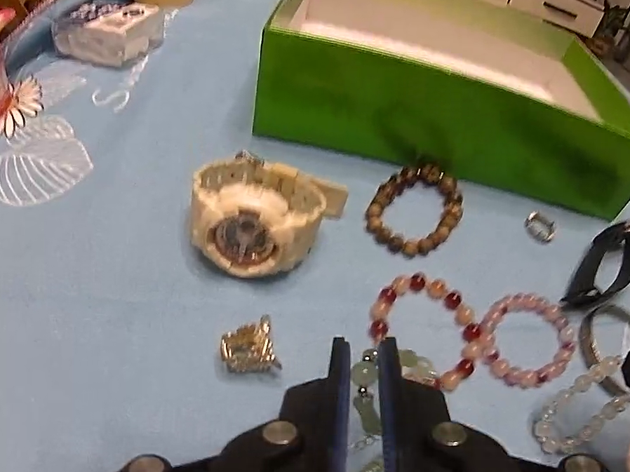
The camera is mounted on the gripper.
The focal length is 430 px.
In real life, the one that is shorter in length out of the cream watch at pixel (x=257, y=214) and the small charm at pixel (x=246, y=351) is the small charm.
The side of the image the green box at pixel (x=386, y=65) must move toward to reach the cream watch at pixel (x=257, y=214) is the left.
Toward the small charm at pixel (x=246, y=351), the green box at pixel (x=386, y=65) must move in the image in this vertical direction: down.
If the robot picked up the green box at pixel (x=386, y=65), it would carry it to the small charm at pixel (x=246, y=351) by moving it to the left in the frame.
